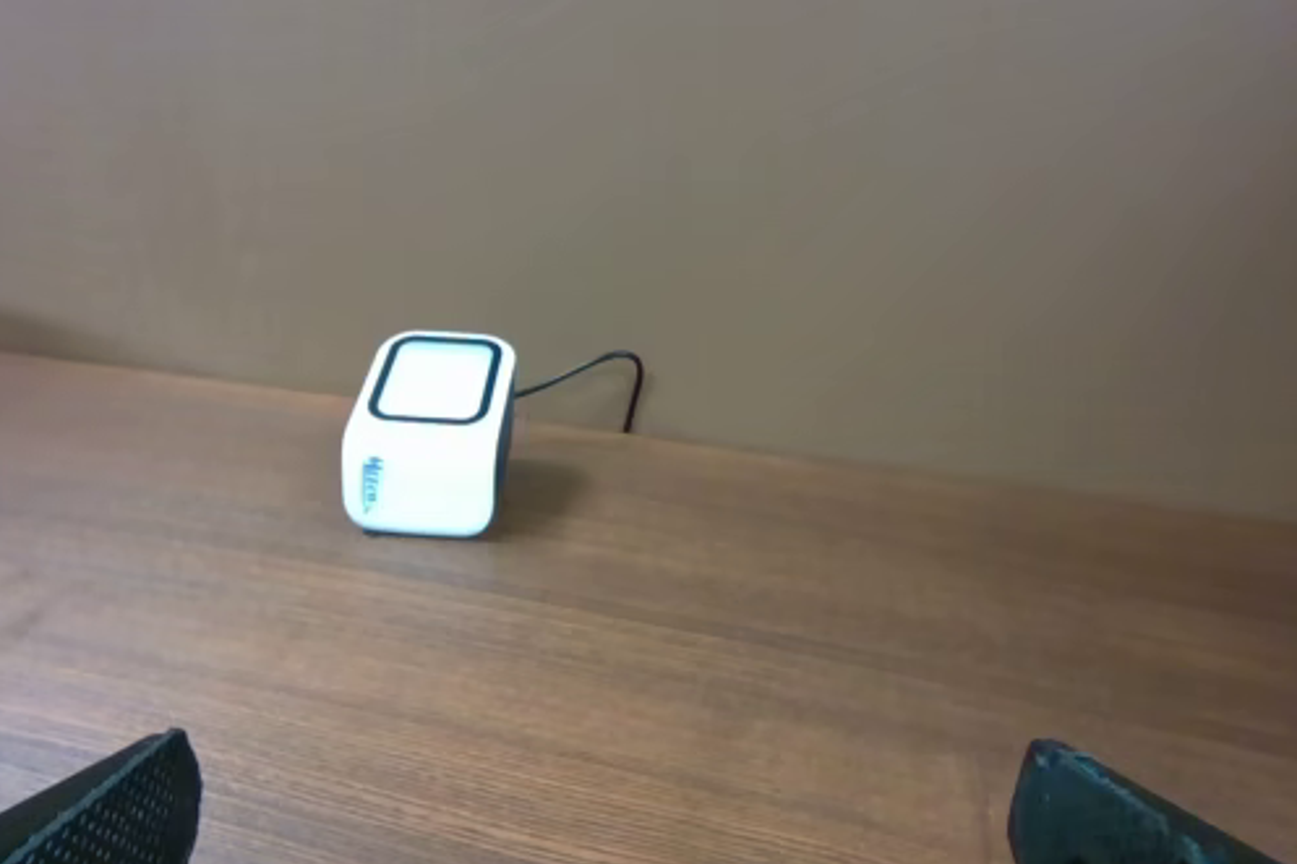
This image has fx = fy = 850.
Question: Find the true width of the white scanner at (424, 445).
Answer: Just about 9.2 cm.

